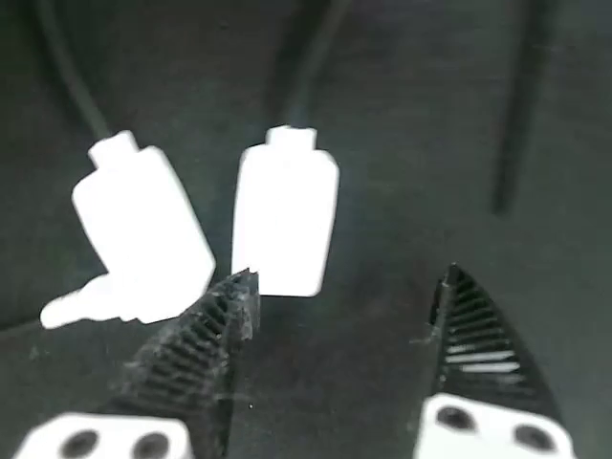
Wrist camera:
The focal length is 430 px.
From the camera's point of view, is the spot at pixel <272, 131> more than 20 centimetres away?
no

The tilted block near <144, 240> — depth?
~15.6 centimetres

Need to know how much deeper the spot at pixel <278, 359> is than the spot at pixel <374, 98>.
~3.6 centimetres

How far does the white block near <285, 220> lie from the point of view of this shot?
~16.2 centimetres

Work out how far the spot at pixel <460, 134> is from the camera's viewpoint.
~16.5 centimetres

